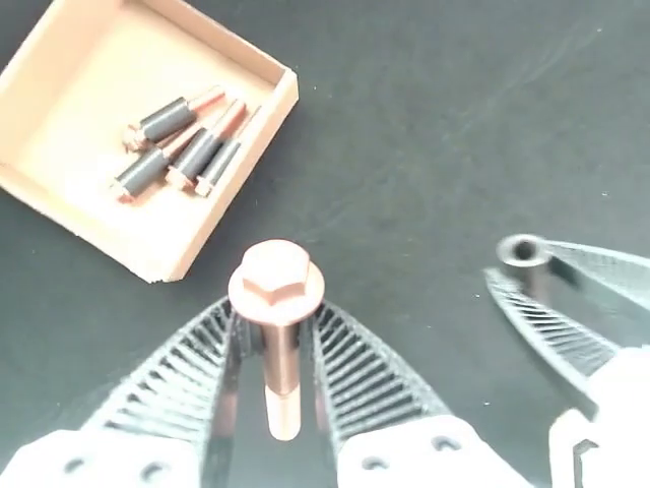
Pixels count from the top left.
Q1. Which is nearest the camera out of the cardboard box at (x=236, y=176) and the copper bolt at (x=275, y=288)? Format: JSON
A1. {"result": "copper bolt"}

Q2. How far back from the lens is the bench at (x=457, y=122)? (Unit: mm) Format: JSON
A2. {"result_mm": 327}

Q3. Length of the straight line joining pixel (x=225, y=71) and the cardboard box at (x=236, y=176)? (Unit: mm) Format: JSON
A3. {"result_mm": 88}

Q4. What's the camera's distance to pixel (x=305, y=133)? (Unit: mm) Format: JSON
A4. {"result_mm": 337}

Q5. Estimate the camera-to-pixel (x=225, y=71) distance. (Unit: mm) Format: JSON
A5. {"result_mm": 350}

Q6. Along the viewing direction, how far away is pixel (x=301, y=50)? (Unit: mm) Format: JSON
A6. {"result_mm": 344}

